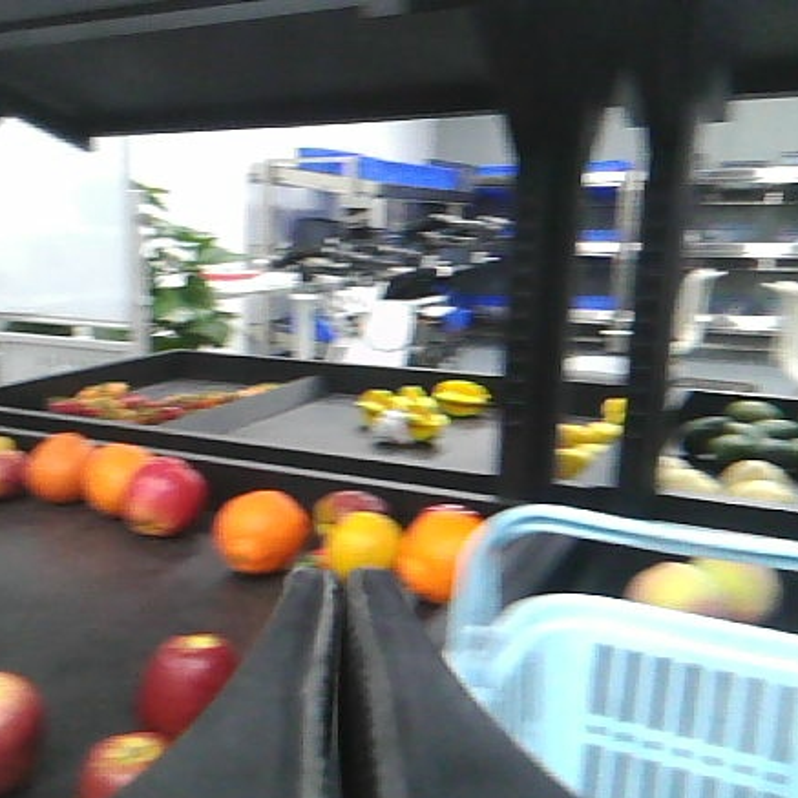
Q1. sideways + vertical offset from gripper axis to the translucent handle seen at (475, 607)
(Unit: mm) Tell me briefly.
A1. The gripper should go 70 millimeters right and 177 millimeters down.

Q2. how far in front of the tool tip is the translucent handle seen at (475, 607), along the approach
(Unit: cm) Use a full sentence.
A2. Measured along the approach axis, the fingertips are short of the translucent handle seen at (475, 607) by 27.5 centimeters.

